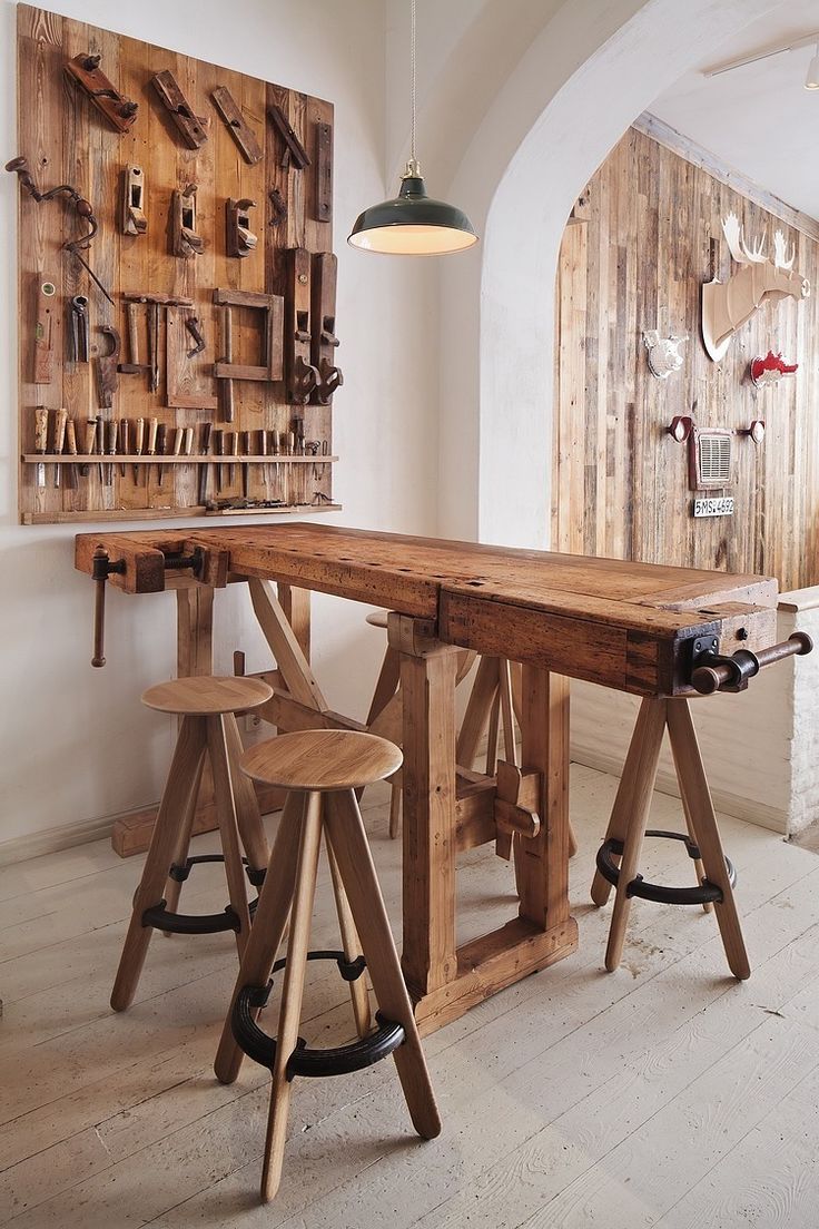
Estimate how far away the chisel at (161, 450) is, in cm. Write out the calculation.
Edge pixels: (162, 423), (161, 486)
True size: about 21.1 cm
Size in pixels = sqrt((162 - 161)^2 + (486 - 423)^2) = 63 px
Focal length: about 890 px
Depth = focal length * true size / size in pixels = 890 * 21.1 / 63 = 298.1 cm
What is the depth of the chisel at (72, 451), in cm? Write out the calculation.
Edge pixels: (70, 417), (72, 489)
True size: about 22.3 cm
Size in pixels = sqrt((72 - 70)^2 + (489 - 417)^2) = 72 px
Depth = focal length * true size / size in pixels = 890 * 22.3 / 72 = 275.7 cm
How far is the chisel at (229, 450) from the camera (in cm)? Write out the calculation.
Edge pixels: (231, 430), (231, 486)
True size: about 19.6 cm
Size in pixels = 486 - 430 = 56 px
Depth = focal length * true size / size in pixels = 890 * 19.6 / 56 = 311.5 cm
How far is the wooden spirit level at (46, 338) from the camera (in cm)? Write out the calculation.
Edge pixels: (46, 280), (42, 384)
True size: about 31.3 cm
Size in pixels = sqrt((46 - 42)^2 + (384 - 280)^2) = 104 px
Depth = focal length * true size / size in pixels = 890 * 31.3 / 104 = 267.9 cm
